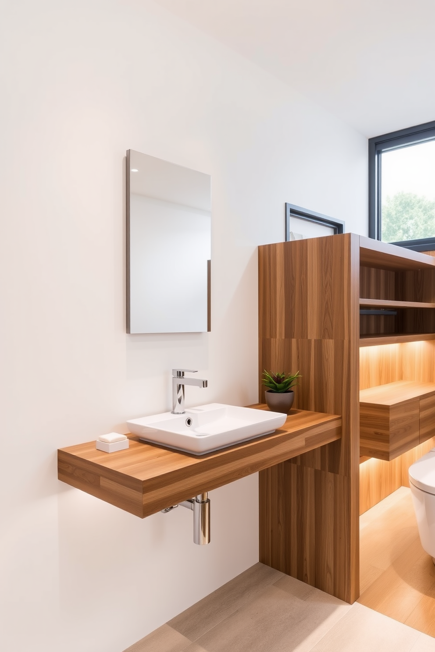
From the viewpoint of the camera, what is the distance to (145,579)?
1.91 meters

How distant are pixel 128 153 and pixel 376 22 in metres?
1.35

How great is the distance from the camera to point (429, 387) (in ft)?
9.92

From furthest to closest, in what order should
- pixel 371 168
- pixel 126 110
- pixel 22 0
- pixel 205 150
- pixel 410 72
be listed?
1. pixel 371 168
2. pixel 410 72
3. pixel 205 150
4. pixel 126 110
5. pixel 22 0

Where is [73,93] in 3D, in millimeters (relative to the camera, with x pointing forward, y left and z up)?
(1657, 518, 841)

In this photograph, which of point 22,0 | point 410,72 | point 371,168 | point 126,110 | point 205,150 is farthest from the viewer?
point 371,168

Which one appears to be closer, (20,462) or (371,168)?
(20,462)

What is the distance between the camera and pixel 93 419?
174 cm

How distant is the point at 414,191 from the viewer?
3.39 metres

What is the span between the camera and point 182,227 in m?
2.03

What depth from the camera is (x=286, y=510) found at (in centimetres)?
237

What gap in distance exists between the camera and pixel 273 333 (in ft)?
7.90

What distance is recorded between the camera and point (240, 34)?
2.19m

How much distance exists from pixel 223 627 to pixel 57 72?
2.28 metres

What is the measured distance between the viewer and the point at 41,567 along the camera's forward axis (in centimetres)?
157

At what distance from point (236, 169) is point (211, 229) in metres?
0.39

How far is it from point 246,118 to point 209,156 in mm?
376

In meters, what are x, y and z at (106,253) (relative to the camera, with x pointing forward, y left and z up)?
(1.77, 0.43, 0.28)

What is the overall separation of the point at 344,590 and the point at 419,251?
92.4 inches

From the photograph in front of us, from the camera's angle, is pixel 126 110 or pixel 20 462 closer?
pixel 20 462

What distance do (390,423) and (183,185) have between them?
1.54m

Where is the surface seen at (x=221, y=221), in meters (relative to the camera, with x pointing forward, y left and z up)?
(2.25, -0.02, 0.52)

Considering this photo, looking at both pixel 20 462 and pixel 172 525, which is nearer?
pixel 20 462
